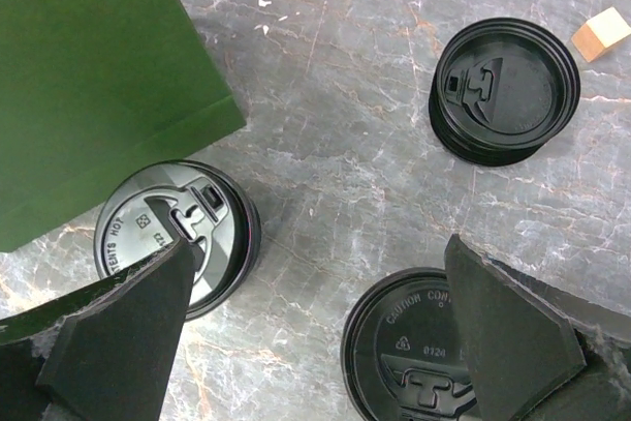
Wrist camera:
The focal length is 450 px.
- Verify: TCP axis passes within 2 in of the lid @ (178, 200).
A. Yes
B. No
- B
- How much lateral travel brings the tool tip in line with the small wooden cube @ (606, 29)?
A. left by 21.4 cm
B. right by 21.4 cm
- B
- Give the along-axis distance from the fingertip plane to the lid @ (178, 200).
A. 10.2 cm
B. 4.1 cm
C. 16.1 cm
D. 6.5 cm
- D
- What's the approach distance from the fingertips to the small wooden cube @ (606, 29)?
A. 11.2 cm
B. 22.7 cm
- B
